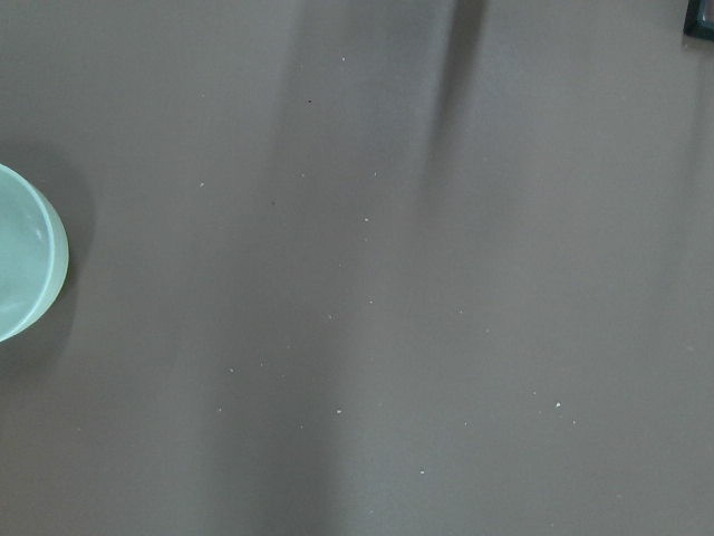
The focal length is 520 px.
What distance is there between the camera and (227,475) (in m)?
0.394

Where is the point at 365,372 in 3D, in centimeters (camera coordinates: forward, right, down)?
(39.8, 0.5, 8.2)

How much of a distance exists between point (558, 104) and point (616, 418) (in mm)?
248

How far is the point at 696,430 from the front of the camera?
390mm

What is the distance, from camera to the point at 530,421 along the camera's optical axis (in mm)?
393

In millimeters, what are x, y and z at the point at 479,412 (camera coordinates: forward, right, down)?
(394, 92, 112)

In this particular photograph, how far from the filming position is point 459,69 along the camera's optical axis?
41.3 centimetres

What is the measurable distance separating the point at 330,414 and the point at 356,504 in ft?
0.227

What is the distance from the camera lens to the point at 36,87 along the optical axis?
0.417 metres

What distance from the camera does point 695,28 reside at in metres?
0.409

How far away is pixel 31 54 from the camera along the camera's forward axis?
1.376 feet

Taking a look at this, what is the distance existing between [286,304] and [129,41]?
0.249m

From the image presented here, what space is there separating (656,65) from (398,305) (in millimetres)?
282

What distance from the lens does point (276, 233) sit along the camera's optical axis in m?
0.406

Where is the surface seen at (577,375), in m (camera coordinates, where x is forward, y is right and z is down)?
(0.395, 0.168, 0.084)

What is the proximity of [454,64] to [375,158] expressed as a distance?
9.9 cm

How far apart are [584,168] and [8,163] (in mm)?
459

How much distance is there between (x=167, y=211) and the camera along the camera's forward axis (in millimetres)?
409
